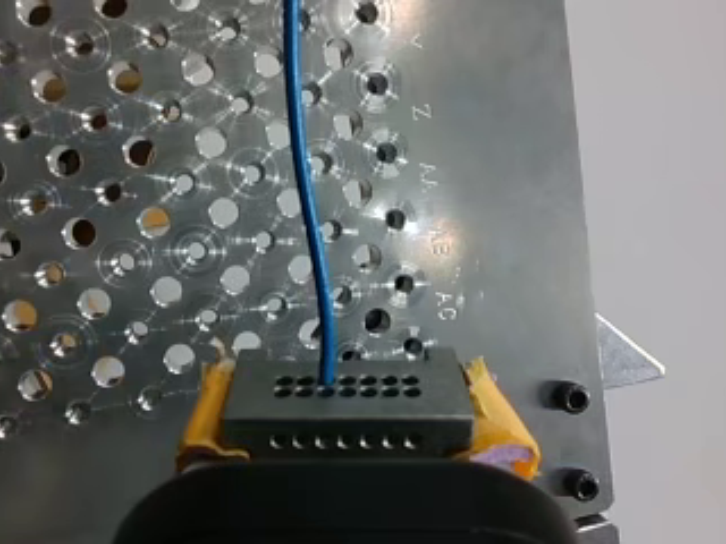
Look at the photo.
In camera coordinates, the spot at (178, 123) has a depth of 19.1 centimetres.
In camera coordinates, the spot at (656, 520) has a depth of 26.4 centimetres.
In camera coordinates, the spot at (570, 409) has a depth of 22.0 centimetres.
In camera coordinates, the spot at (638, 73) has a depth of 23.9 centimetres.
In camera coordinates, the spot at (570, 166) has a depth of 21.9 centimetres.
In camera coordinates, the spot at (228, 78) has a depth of 19.3 centimetres.
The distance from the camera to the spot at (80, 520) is 19.4 centimetres.
